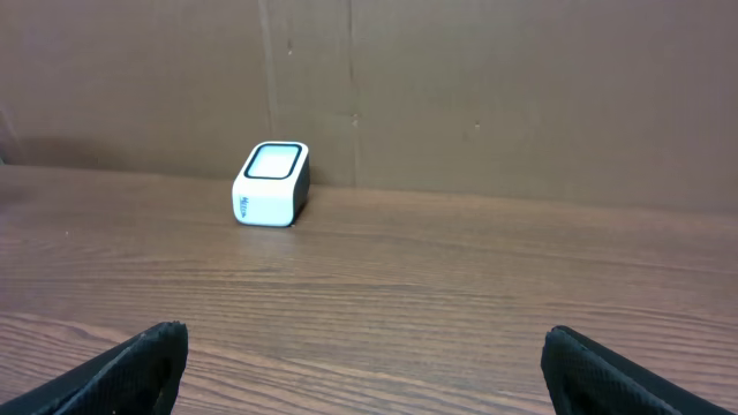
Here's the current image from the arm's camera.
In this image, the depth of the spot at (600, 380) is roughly 7 centimeters.
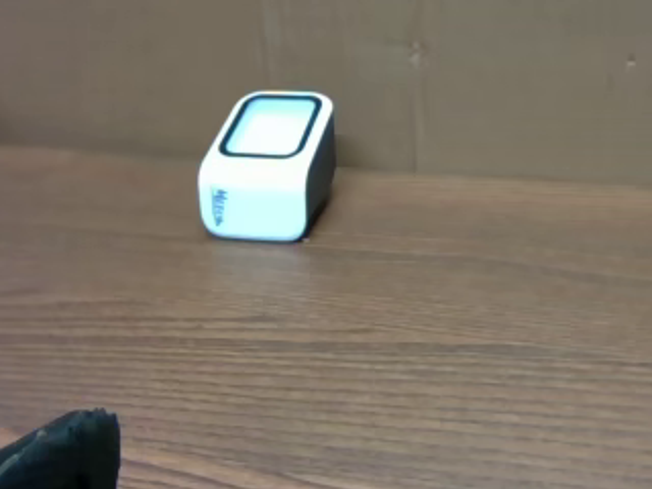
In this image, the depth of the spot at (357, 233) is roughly 54 centimeters.
